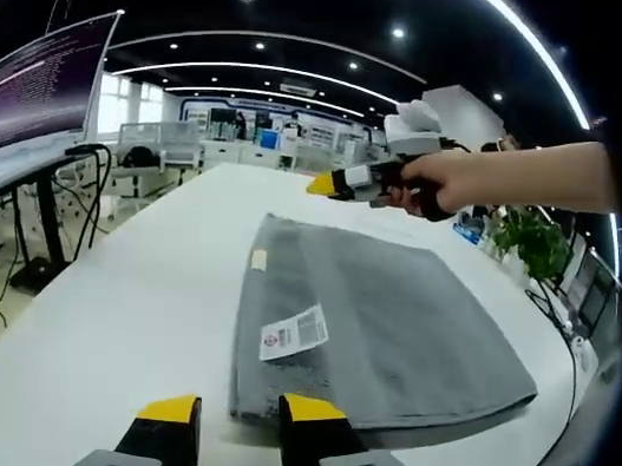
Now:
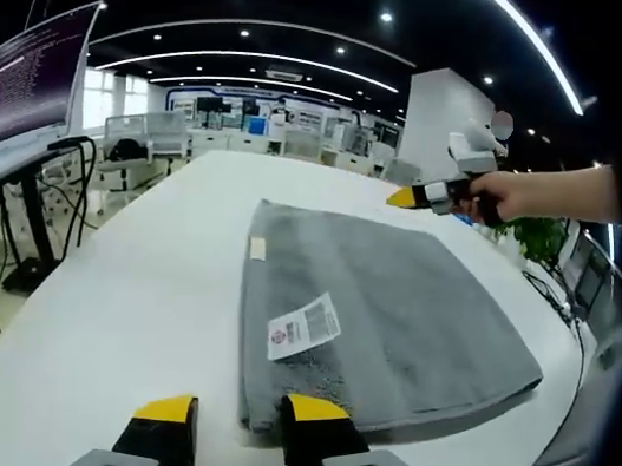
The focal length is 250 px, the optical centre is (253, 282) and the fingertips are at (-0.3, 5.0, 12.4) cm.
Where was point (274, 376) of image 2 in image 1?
[265, 376]
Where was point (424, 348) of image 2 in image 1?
[413, 358]
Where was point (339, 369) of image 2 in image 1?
[325, 373]
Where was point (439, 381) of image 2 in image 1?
[426, 390]
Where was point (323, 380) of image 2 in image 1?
[310, 382]
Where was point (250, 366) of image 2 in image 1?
[243, 367]
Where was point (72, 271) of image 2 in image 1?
[81, 274]
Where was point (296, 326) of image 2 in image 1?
[288, 332]
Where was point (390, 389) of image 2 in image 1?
[375, 394]
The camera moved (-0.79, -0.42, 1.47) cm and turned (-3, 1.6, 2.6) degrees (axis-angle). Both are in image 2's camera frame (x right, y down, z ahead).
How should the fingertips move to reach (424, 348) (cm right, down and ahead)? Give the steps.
In image 1: (413, 358)
Lens distortion: too large to triangulate
Estimated depth ~ 16.9 cm
Right of the camera ~ 14.4 cm
Down from the camera ~ 5.5 cm
From the fingertips = (right, down, depth) - fingertips = (14.4, 5.5, 16.9) - (-0.3, 5.0, 12.4) = (14.7, 0.5, 4.5) cm
Would the fingertips close on that exact spot? no
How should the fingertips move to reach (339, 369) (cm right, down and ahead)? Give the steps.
In image 1: (325, 373)
Lens distortion: too large to triangulate
Estimated depth ~ 14.2 cm
Right of the camera ~ 5.3 cm
Down from the camera ~ 5.4 cm
From the fingertips = (right, down, depth) - fingertips = (5.3, 5.4, 14.2) - (-0.3, 5.0, 12.4) = (5.6, 0.4, 1.8) cm
Would the fingertips close on that exact spot? no
